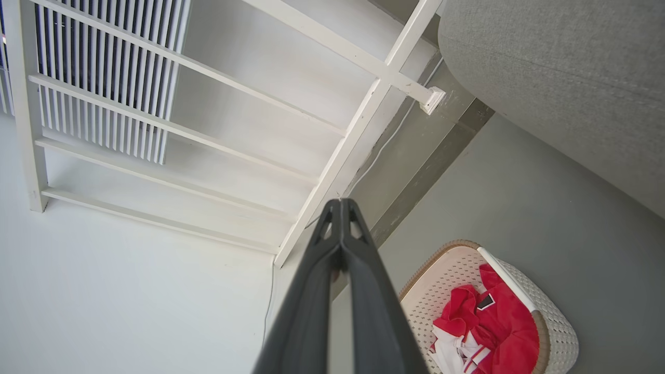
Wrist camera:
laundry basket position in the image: <441, 281>
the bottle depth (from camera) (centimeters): can't see any bottle
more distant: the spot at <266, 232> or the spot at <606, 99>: spot at <266, 232>
